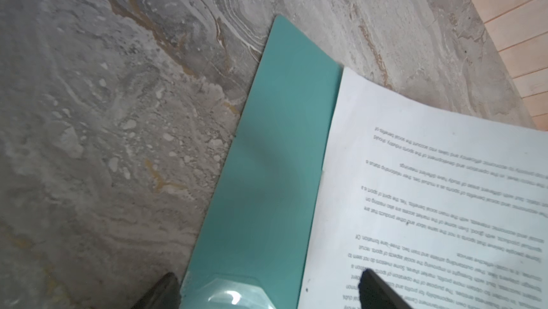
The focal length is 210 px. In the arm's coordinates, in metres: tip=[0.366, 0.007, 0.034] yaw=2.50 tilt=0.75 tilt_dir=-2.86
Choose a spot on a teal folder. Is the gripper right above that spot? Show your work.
Teal folder: at (252, 243)
Spot straight below the gripper: (244, 267)
Gap right in the image ≈ 0.004 m
Gap up in the image ≈ 0.011 m
Image right, in the arm's axes = (cos(yaw), sin(yaw)) = (cos(2.50), sin(2.50)) = (-0.801, 0.598)
Image up, in the arm's axes = (-sin(yaw), cos(yaw)) = (-0.598, -0.801)
Move = gap right · image right + gap up · image up = 0.004 · (-0.801, 0.598) + 0.011 · (-0.598, -0.801) = (-0.010, -0.006) m
Goal = tip + move = (0.366, 0.007) + (-0.010, -0.006) = (0.356, 0.001) m
Distance to move = √((-0.010)² + (-0.006)²) = 0.012 m
Lined up (within 0.02 m)? 0.012 < 0.02, so yes
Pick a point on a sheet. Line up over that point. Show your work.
Sheet: at (447, 205)
Spot straight below the gripper: (244, 267)
Gap right in the image ≈ 0.189 m
Gap up in the image ≈ 0.023 m
Image right, in the arm's axes = (cos(yaw), sin(yaw)) = (cos(2.50), sin(2.50)) = (-0.801, 0.598)
Image up, in the arm's axes = (-sin(yaw), cos(yaw)) = (-0.598, -0.801)
Move = gap right · image right + gap up · image up = 0.189 · (-0.801, 0.598) + 0.023 · (-0.598, -0.801) = (-0.165, 0.095) m
Goal = tip + move = (0.366, 0.007) + (-0.165, 0.095) = (0.201, 0.102) m
Distance to move = √((-0.165)² + 0.095²) = 0.190 m
Already lined up (within 0.02 m)? 0.190 ≥ 0.02, so no
